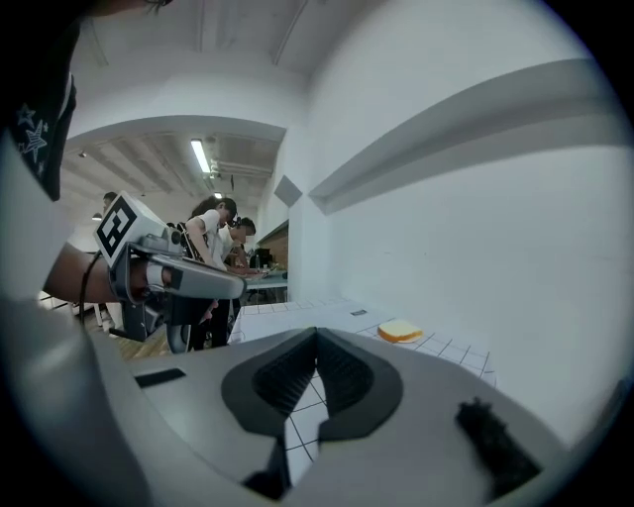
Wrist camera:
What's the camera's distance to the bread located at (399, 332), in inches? about 16.7 inches
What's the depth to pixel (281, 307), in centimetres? about 70.8 centimetres
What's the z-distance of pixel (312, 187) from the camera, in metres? about 0.986 metres
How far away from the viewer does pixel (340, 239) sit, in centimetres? about 96.9 centimetres
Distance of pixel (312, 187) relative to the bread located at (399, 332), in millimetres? about 955 millimetres
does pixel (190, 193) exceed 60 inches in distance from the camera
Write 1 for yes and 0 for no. 1
